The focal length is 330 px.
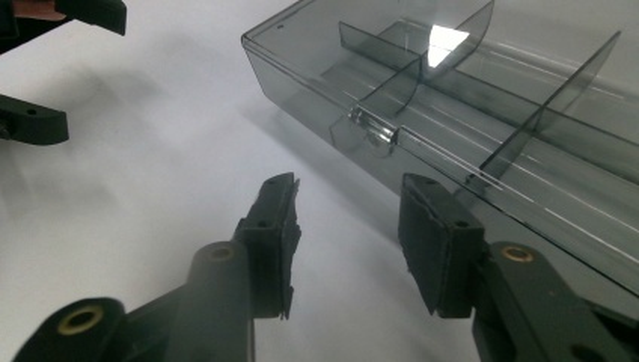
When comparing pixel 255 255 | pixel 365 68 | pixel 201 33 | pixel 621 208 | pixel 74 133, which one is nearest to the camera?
pixel 255 255

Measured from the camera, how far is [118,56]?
0.917 feet

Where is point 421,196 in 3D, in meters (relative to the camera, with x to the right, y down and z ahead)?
(0.026, 0.004, 0.082)

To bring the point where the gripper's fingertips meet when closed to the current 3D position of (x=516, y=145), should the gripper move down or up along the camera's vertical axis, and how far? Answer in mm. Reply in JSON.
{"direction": "up", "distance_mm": 21}

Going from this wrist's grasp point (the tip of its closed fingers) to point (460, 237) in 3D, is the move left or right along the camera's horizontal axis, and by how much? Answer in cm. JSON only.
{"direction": "right", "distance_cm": 2.0}

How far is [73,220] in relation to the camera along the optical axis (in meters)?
0.177

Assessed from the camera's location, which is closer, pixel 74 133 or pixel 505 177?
pixel 505 177

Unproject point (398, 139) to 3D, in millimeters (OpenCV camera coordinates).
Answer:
(25, -13, 105)

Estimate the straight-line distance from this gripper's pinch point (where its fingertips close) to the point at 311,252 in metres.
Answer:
0.037

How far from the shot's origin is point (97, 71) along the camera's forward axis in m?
0.271

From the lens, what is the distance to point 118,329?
0.053m

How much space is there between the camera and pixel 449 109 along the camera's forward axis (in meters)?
0.164

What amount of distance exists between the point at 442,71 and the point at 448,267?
0.115 m

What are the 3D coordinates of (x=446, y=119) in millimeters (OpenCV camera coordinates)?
(63, -30, 162)

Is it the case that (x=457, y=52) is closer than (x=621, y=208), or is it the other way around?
(x=621, y=208)

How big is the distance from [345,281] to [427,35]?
0.543 ft

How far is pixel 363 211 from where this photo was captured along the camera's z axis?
0.471 feet

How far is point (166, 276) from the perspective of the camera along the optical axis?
0.145m

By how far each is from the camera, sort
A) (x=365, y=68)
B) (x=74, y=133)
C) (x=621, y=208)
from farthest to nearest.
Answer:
(x=74, y=133), (x=365, y=68), (x=621, y=208)

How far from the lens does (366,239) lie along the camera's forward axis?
0.446ft

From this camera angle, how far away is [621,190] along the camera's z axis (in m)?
0.123

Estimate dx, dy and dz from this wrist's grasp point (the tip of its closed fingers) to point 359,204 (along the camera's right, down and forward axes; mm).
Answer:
(9, 4, 34)

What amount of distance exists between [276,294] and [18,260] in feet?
0.573

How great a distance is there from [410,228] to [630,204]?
9.6cm

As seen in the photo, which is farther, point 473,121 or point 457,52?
point 457,52

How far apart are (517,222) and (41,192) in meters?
0.245

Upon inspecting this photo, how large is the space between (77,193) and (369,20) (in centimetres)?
20.4
